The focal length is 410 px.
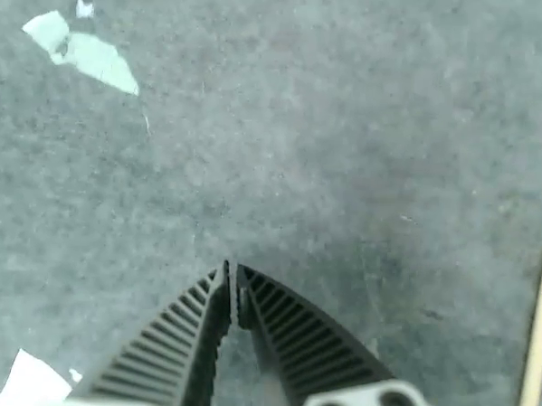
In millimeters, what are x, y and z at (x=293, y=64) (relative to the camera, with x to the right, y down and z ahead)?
(10, -59, 176)

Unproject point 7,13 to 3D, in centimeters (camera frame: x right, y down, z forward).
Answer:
(-10.5, -7.6, 16.2)

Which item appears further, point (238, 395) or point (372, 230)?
point (372, 230)

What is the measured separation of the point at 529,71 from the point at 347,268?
12.9 cm

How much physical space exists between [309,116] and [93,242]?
0.099 meters

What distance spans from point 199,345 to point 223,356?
0.198ft

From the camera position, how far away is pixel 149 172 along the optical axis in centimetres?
15.7

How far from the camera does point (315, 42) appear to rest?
0.591ft

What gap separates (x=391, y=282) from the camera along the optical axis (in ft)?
0.530

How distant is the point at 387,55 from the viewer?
18.4 cm

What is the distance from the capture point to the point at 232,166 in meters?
0.163

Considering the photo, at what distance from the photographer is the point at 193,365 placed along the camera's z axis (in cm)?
8.5

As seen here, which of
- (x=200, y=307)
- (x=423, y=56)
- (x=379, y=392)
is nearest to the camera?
(x=379, y=392)

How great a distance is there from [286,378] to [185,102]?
118 millimetres

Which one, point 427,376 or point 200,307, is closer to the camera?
point 200,307

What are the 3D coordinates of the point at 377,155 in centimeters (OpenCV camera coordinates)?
(4.5, -2.0, 17.3)

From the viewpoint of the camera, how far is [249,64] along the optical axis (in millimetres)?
173

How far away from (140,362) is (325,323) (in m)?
0.043

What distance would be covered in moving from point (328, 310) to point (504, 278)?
0.075 m

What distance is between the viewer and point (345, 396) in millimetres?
73

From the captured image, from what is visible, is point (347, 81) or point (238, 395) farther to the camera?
point (347, 81)

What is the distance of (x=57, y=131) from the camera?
15.5cm

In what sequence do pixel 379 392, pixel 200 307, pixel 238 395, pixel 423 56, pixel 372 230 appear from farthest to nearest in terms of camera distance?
1. pixel 423 56
2. pixel 372 230
3. pixel 238 395
4. pixel 200 307
5. pixel 379 392
